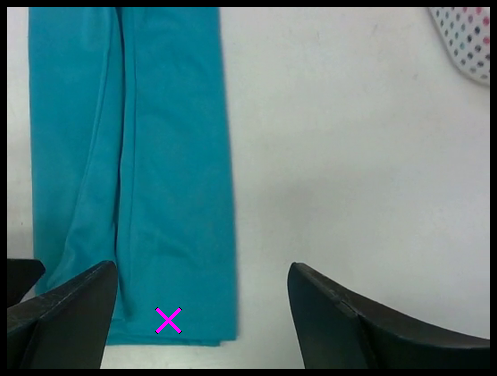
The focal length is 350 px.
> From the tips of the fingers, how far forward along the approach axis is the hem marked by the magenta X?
5.2 cm
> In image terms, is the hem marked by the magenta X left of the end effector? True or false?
true
